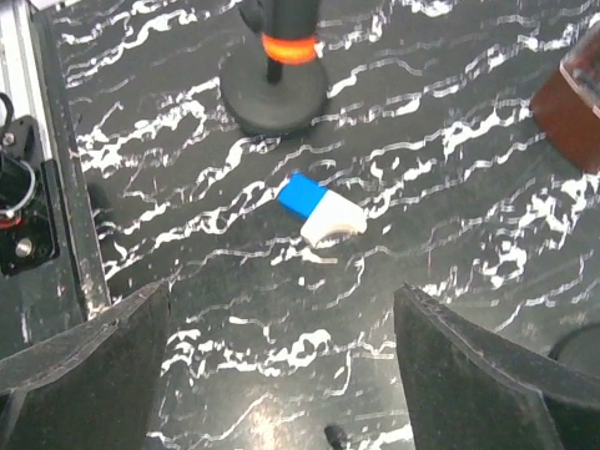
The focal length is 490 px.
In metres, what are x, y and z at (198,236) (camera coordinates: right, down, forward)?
(-0.106, 0.012, 0.508)

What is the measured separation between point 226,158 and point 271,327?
0.619 ft

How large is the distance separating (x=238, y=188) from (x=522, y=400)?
46.0cm

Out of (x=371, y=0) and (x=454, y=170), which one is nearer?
(x=454, y=170)

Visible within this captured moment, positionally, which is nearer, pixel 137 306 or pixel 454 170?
pixel 137 306

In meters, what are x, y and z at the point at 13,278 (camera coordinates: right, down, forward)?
(-0.321, 0.060, 0.534)

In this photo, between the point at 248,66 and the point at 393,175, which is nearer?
the point at 393,175

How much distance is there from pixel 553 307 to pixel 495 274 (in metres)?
0.053

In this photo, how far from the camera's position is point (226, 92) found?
528mm

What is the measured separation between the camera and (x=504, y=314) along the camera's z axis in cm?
43.0

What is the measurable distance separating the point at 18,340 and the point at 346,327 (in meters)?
0.350

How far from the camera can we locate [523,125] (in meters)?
0.481

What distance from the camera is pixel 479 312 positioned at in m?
0.434

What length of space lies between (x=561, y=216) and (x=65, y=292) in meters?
0.503

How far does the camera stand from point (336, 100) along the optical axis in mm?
528

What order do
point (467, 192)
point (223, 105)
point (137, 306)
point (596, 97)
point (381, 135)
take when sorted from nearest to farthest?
1. point (137, 306)
2. point (596, 97)
3. point (467, 192)
4. point (381, 135)
5. point (223, 105)

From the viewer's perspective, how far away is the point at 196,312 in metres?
0.482

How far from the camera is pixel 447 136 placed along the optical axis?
492mm

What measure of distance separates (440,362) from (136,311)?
7.2 centimetres

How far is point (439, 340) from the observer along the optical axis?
0.347 ft

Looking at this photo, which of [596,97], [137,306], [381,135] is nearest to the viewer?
[137,306]

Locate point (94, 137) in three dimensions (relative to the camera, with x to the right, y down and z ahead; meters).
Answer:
(-0.245, -0.104, 0.573)

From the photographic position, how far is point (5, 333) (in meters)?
0.514
